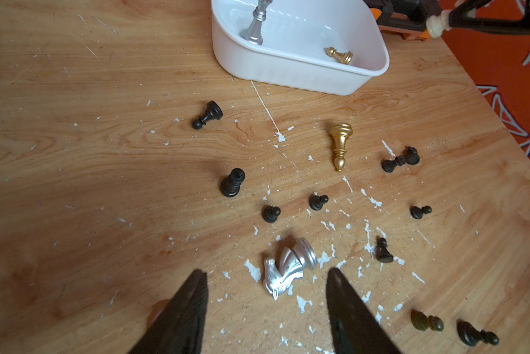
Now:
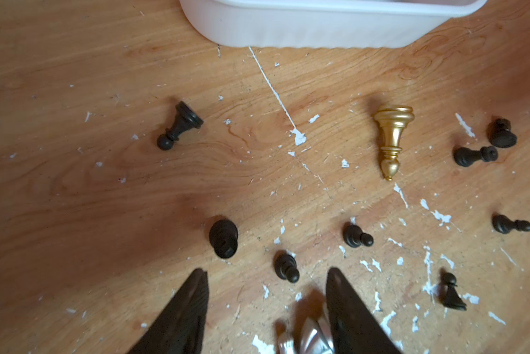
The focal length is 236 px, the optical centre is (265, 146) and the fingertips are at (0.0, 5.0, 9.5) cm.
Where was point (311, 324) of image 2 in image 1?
[287, 249]
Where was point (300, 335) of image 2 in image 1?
[279, 255]
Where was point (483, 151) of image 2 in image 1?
[396, 159]
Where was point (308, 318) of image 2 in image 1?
[285, 246]
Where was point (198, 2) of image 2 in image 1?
[230, 47]
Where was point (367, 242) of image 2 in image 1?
[325, 210]
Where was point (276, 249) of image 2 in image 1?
[264, 204]
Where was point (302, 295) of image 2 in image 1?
[281, 237]
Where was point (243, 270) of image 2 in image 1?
[241, 213]
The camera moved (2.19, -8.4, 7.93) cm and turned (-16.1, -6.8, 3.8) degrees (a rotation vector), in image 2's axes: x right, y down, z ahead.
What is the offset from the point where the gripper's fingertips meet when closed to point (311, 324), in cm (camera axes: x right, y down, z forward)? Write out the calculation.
In image 1: (287, 249)
Lens distortion: small
Corrected for the turn = (287, 249) rotated by (16.1, 6.8, -3.8) degrees = (317, 176)
Parallax in y = 176 − 324 = -148 px
Pixels from centre = 176 − 146 = 30 px
Depth = (focal length × move down − pixels from centre × move ahead) ÷ parallax = (236 × (-8.4) − 30 × 7.93) ÷ (-148) = (-1982.4 − 237.9) ÷ (-148) = -2220.3 ÷ (-148) = 15.0 cm
Right of the camera ≈ 2.9 cm
Down from the camera ≈ 10.6 cm
Offset = (right, down, depth) − fingertips = (2.9, 10.6, 15.0) − (0.0, 5.0, 9.5) = (2.9, 5.6, 5.5) cm
Between the fingers? no
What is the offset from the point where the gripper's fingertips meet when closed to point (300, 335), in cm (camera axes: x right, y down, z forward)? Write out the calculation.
In image 1: (279, 255)
Lens distortion: small
Corrected for the turn = (279, 255) rotated by (16.1, 6.8, -3.8) degrees = (310, 181)
Parallax in y = 181 − 335 = -154 px
Pixels from centre = 181 − 146 = 35 px
Depth = (focal length × move down − pixels from centre × move ahead) ÷ parallax = (236 × (-8.4) − 35 × 7.93) ÷ (-154) = (-1982.4 − 277.55) ÷ (-154) = -2259.95 ÷ (-154) = 14.7 cm
Right of the camera ≈ 2.2 cm
Down from the camera ≈ 11.0 cm
Offset = (right, down, depth) − fingertips = (2.2, 11.0, 14.7) − (0.0, 5.0, 9.5) = (2.2, 6.0, 5.2) cm
Between the fingers? no
